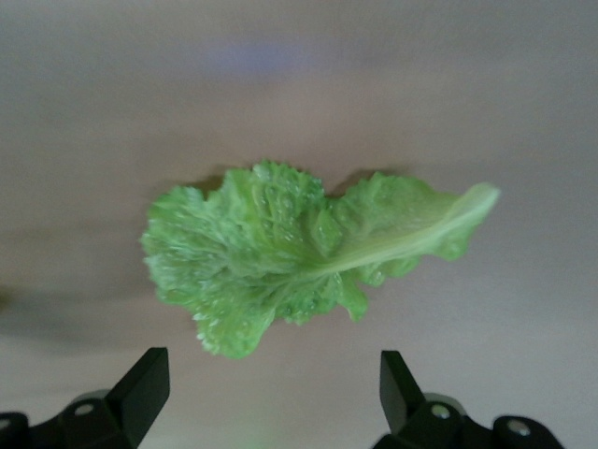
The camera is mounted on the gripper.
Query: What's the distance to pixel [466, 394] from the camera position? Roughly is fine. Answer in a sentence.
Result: The distance from the camera to pixel [466, 394] is 32 cm.
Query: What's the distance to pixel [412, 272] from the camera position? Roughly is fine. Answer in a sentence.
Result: The distance from the camera to pixel [412, 272] is 23 cm.
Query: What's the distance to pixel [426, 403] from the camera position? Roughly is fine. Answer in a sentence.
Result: The distance from the camera to pixel [426, 403] is 11 cm.
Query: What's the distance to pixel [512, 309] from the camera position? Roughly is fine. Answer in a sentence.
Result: The distance from the camera to pixel [512, 309] is 25 cm.
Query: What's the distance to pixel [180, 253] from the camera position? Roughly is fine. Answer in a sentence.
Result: The distance from the camera to pixel [180, 253] is 19 cm.
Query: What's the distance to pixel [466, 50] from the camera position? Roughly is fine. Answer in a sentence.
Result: The distance from the camera to pixel [466, 50] is 15 cm.
